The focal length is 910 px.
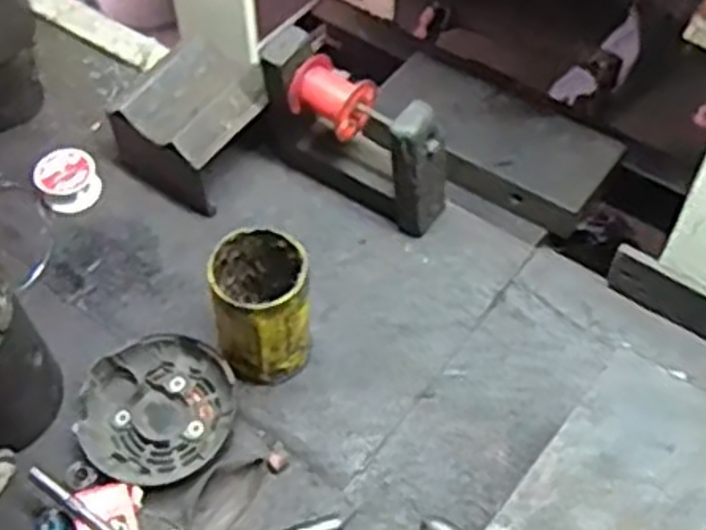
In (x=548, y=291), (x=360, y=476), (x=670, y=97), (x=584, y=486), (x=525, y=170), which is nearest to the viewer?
(x=584, y=486)

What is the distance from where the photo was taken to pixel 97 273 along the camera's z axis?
2.750 feet

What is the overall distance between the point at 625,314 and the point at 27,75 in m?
0.63

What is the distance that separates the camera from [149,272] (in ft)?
2.72

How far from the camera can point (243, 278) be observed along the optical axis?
0.76 m

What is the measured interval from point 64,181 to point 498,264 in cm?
41.8

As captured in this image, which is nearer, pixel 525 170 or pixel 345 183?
pixel 345 183

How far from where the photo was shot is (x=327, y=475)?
71.2 cm

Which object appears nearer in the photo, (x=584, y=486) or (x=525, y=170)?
(x=584, y=486)

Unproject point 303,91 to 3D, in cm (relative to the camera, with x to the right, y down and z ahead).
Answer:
(-4.3, -14.8, 79.3)

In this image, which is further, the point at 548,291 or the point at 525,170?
the point at 525,170

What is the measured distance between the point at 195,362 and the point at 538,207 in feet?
1.72

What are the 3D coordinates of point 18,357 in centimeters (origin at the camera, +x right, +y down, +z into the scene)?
(-25.0, 6.9, 66.9)

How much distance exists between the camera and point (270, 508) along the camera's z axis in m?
0.70

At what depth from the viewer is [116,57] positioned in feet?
3.32

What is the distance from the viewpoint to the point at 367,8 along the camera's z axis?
142.8 cm

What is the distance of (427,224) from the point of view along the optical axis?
0.84m

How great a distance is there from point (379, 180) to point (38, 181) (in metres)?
0.33

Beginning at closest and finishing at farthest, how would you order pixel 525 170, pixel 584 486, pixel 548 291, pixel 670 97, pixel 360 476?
pixel 584 486
pixel 360 476
pixel 548 291
pixel 525 170
pixel 670 97

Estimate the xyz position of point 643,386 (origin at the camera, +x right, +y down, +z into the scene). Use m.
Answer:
(0.184, 0.077, 0.584)

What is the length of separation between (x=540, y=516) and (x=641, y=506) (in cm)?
5.9

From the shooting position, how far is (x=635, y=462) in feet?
1.80

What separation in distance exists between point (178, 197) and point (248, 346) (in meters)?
0.20
